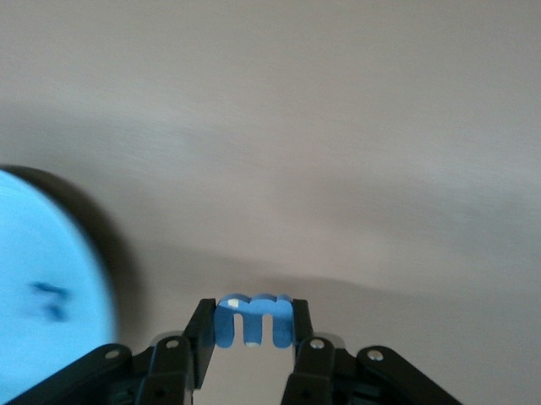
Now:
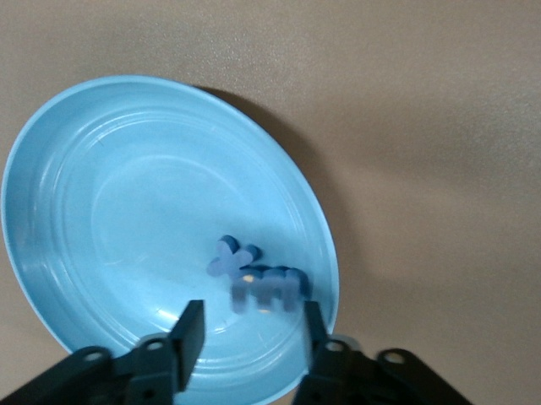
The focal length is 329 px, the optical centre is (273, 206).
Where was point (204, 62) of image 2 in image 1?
[19, 148]
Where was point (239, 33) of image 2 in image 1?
[43, 129]
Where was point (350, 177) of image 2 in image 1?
[130, 229]
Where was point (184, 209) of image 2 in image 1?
[6, 263]
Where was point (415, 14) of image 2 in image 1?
[155, 117]
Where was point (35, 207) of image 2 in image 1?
out of view
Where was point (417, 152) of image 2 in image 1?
[172, 208]
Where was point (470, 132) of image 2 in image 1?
[203, 192]
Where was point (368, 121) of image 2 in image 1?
[136, 187]
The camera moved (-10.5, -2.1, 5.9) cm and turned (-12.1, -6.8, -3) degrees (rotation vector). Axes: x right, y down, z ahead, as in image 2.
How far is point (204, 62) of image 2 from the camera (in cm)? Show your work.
Match in image 1: (19, 148)
Lens distortion: small
With the camera's turn undone = (19, 148) rotated by (12.1, 6.8, 3) degrees = (68, 68)
Shift in x = 68 - 204 = -136 px
Pixels from centre = 68 - 273 = -205 px
Depth = (focal length * move right - pixels from centre * move ahead) / shift = (329 * (-10.5) - (-205) * 5.9) / (-136) = (-3454.5 - (-1209.5)) / (-136) = -2245 / (-136) = 16.5 cm
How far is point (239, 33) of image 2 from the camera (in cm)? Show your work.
Match in image 1: (43, 129)
Lens distortion: small
With the camera's turn undone = (43, 129) rotated by (12.1, 6.8, 3) degrees = (88, 48)
Shift in x = 88 - 239 = -151 px
Pixels from centre = 88 - 273 = -185 px
Depth = (focal length * move right - pixels from centre * move ahead) / shift = (329 * (-10.5) - (-185) * 5.9) / (-151) = (-3454.5 - (-1091.5)) / (-151) = -2363 / (-151) = 15.6 cm
